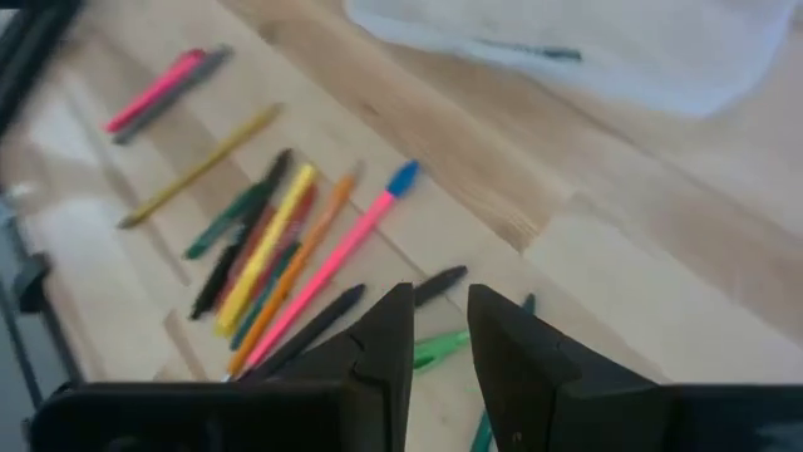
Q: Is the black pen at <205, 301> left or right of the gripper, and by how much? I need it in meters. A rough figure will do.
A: Left by 0.16 meters
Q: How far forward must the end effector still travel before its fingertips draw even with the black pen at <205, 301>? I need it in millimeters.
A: 163 millimeters
